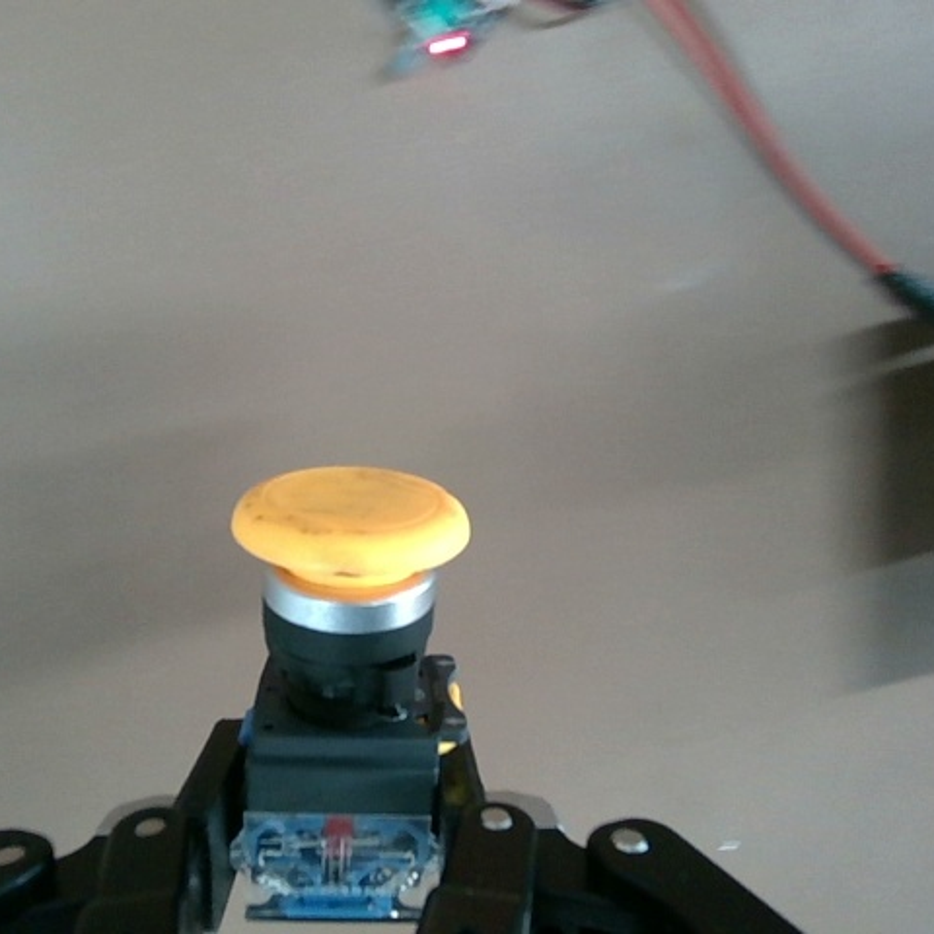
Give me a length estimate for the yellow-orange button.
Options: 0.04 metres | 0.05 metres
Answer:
0.04 metres
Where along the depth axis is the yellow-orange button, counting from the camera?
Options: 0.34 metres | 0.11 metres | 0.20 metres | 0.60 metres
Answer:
0.11 metres
